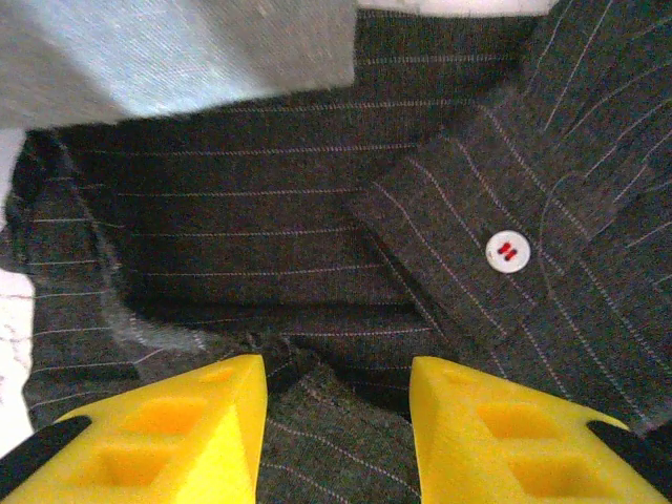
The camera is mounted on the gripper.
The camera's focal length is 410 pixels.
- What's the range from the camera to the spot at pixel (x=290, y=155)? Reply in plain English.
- The depth is 11.8 cm.
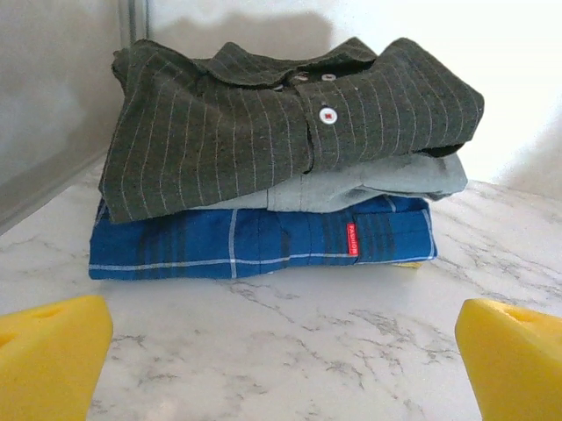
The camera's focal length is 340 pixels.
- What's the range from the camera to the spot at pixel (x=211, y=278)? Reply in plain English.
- The depth is 27.1 cm.
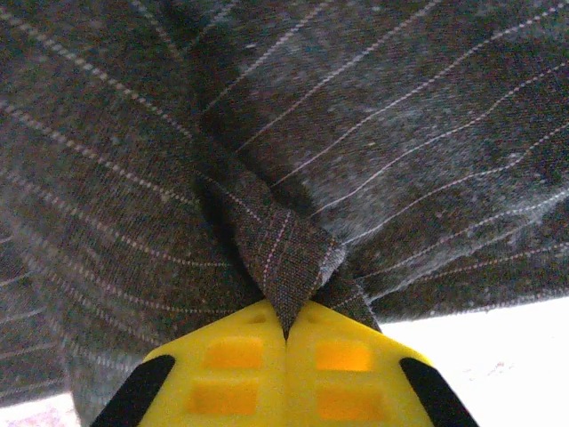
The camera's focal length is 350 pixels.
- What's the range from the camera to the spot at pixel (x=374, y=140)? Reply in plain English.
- The depth is 8.5 cm.
